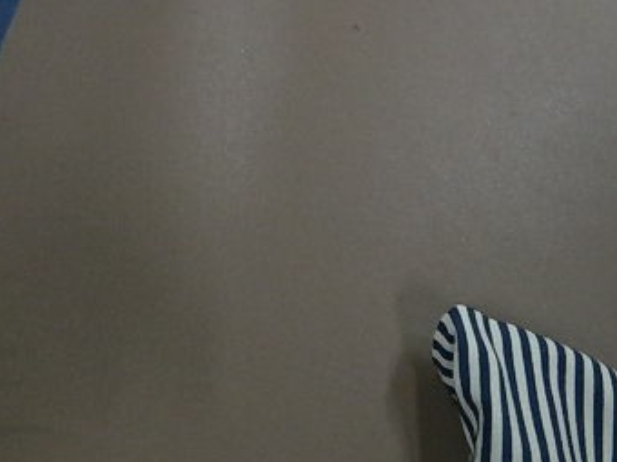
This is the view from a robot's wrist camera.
> How far back from the lens is the spot at x=352, y=220?
(1) 53 centimeters
(2) 16 centimeters
(3) 9 centimeters
(4) 29 centimeters
(4) 29 centimeters
> Is it more than 10 centimeters from the camera to the spot at x=118, y=399?
(1) Yes
(2) No
(1) Yes
> What's the distance from my viewpoint to the spot at x=127, y=53?
(1) 29 centimeters
(2) 20 centimeters
(1) 29 centimeters
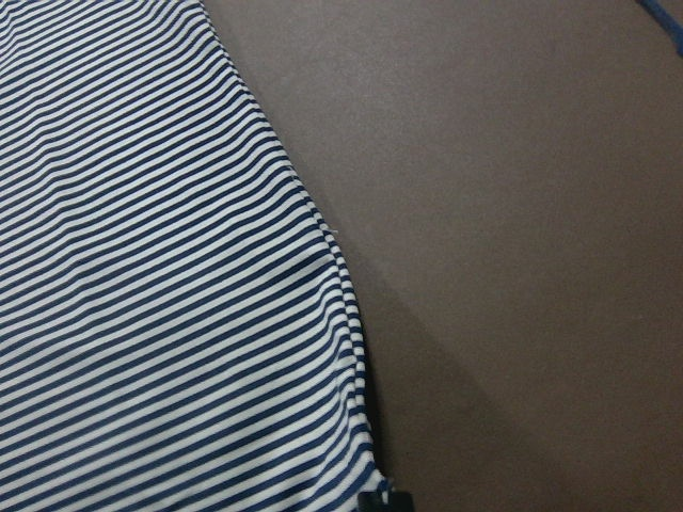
> How far back from the lens is the spot at x=45, y=76?
(1) 17 centimeters
(2) 10 centimeters
(3) 28 centimeters
(3) 28 centimeters
> Is it more than 40 centimeters from the camera to the spot at x=531, y=329?
(1) No
(2) Yes
(1) No
> What's the distance from my viewpoint to the spot at x=190, y=163?
(1) 11 centimeters
(2) 25 centimeters
(2) 25 centimeters
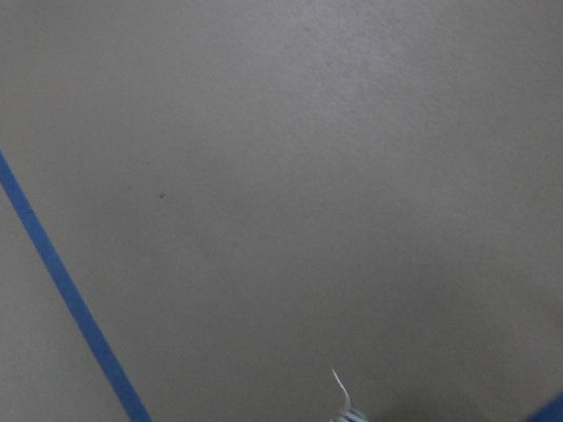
> How far back from the lens is the spot at x=231, y=36?
(1) 55 centimeters
(2) 28 centimeters
(2) 28 centimeters
> Is it more than 10 centimeters from the camera to the spot at x=347, y=182?
(1) Yes
(2) No
(1) Yes
> What's the distance from my viewpoint to the spot at x=386, y=60?
(1) 25 centimeters
(2) 50 centimeters
(1) 25 centimeters
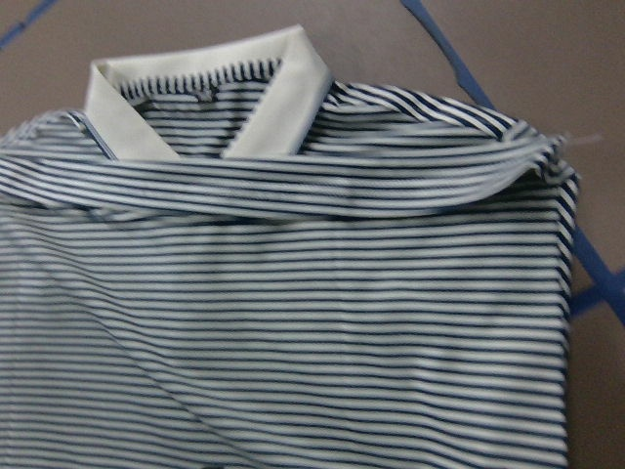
> How far back from the lens is the spot at x=476, y=299?
(1) 26 centimeters
(2) 38 centimeters
(1) 26 centimeters
> Is it more than 13 centimeters from the camera to the spot at x=443, y=350?
(1) Yes
(2) No
(1) Yes
> What's the distance from my viewpoint to the spot at x=427, y=356?
(1) 111 centimeters
(2) 228 centimeters
(3) 26 centimeters
(4) 54 centimeters
(3) 26 centimeters
